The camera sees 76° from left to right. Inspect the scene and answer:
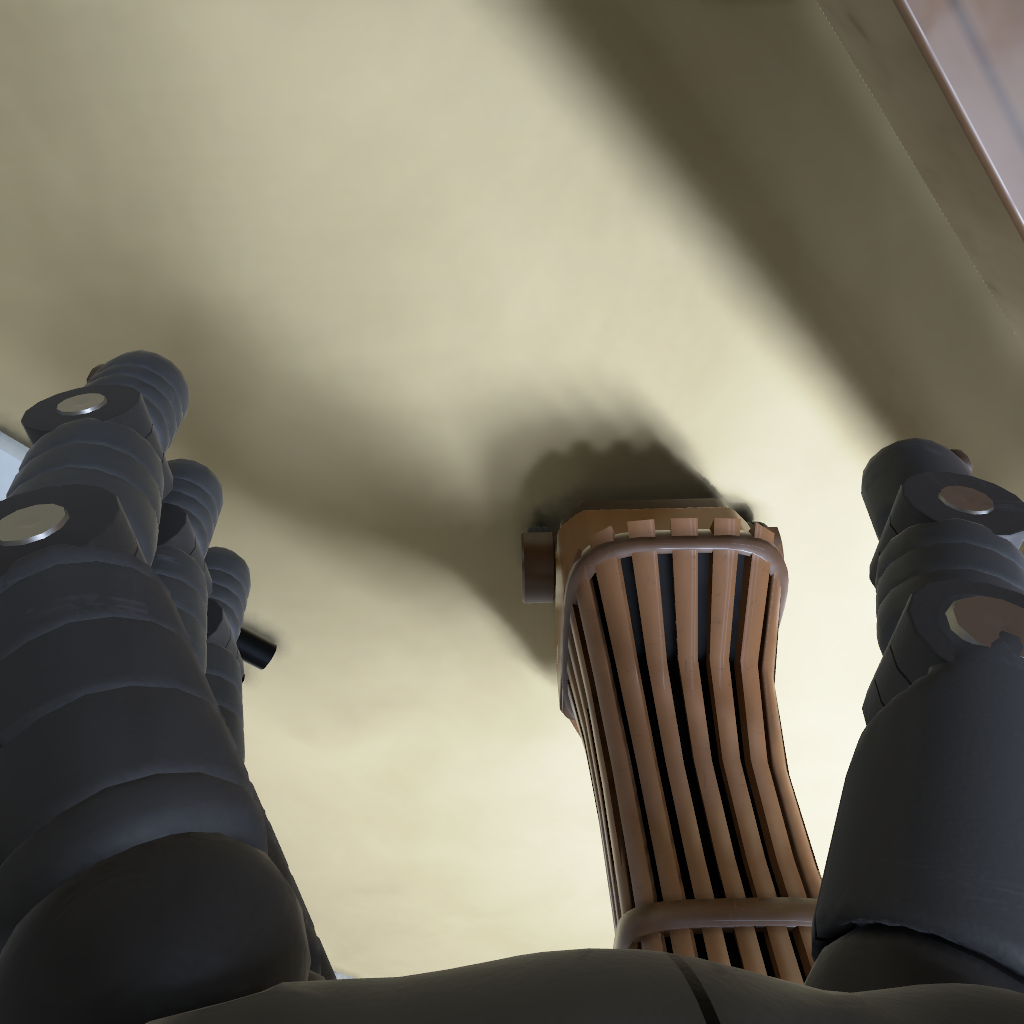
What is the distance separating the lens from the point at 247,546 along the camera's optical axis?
1.258 meters

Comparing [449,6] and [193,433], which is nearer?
[449,6]

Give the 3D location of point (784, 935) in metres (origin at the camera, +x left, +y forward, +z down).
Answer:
(-0.298, 0.707, 0.463)

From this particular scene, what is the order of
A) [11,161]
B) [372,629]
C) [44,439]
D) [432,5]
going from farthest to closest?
[372,629], [11,161], [432,5], [44,439]

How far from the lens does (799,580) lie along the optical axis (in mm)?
1324

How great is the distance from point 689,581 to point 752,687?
0.171 meters

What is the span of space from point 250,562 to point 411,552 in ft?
1.054

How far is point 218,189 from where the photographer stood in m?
0.897

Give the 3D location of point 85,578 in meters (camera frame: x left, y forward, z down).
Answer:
(0.042, 0.063, 0.007)

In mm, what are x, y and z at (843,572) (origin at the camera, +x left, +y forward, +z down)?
(-673, 1313, 123)

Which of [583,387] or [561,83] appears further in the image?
[583,387]

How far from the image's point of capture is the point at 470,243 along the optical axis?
0.941m

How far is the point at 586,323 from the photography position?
101.1cm

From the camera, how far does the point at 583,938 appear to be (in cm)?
228.3

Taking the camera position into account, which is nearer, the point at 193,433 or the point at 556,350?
the point at 556,350

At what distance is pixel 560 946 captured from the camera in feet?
7.610

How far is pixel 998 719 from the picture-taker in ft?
0.235

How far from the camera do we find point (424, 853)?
6.349 feet

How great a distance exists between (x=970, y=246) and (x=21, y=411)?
1.308 m

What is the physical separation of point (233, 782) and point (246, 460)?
1188 millimetres

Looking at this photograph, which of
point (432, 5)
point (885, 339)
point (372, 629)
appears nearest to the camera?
point (432, 5)

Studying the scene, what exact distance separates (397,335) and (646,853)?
80.9cm

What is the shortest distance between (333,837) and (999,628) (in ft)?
6.897
